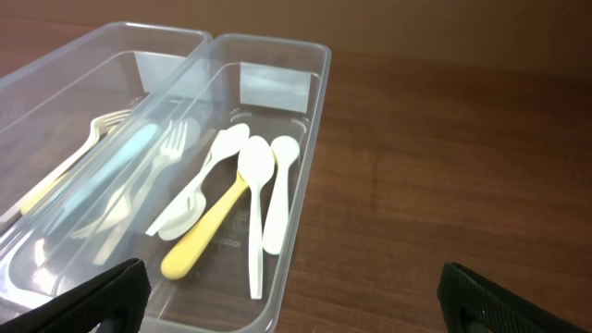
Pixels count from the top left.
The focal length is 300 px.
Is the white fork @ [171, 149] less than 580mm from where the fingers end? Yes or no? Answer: yes
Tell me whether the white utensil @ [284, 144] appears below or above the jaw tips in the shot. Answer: above
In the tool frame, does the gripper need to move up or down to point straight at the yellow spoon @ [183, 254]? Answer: down
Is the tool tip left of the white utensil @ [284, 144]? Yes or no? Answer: no
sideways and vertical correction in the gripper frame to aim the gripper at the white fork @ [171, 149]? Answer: left 137mm, then down 51mm
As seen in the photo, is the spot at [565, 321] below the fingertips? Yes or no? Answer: yes
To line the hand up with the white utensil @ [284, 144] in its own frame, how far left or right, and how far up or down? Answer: left 12mm, then down 52mm
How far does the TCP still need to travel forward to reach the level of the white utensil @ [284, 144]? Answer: 256mm
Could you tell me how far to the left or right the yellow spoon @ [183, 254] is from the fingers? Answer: left 86mm
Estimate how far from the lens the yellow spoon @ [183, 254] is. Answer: 232mm
